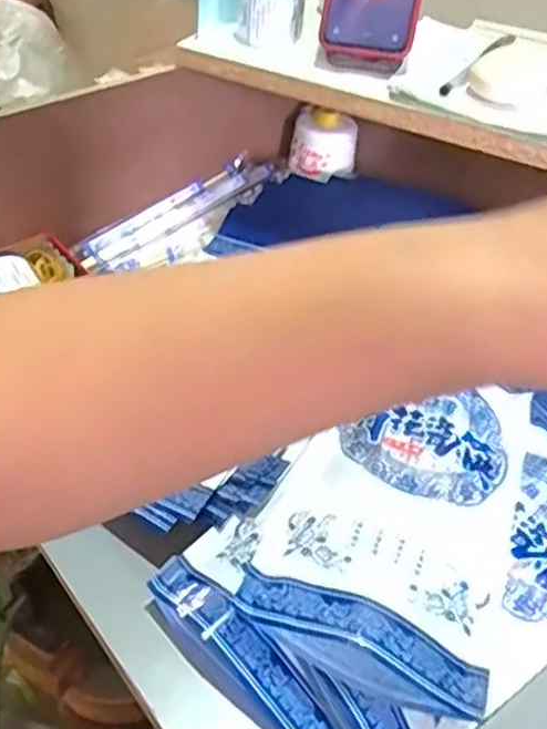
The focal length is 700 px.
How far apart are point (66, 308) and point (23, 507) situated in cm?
7.1

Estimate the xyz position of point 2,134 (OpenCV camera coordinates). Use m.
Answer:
(-0.229, -0.194, 0.566)

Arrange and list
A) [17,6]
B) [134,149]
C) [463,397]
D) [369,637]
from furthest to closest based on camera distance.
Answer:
1. [17,6]
2. [134,149]
3. [463,397]
4. [369,637]

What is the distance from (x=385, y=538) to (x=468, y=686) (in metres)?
0.085

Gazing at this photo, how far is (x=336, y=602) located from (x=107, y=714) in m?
0.621

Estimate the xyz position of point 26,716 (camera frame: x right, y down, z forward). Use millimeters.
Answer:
(-326, 460, 940)

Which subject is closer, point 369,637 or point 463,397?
point 369,637

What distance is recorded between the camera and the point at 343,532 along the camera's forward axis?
435 mm

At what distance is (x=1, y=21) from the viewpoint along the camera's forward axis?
52.62 inches

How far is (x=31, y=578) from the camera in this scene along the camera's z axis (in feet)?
2.402

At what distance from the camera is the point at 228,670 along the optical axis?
1.441 ft

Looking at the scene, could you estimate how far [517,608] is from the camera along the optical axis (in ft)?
1.516

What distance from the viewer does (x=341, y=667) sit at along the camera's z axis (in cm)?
40.9

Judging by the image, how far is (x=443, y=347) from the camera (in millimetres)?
160

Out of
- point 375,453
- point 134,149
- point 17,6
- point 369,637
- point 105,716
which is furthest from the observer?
point 17,6

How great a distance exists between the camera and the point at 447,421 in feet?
1.689

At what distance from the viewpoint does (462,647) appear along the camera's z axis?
1.325 feet

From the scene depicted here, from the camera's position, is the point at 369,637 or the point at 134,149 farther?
the point at 134,149

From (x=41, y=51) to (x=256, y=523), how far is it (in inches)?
51.57

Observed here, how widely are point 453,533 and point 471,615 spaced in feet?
0.160

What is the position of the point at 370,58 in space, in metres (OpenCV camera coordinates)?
(0.083, -0.262, 0.587)

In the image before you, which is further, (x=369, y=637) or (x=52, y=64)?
(x=52, y=64)

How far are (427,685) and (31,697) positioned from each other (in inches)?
29.47
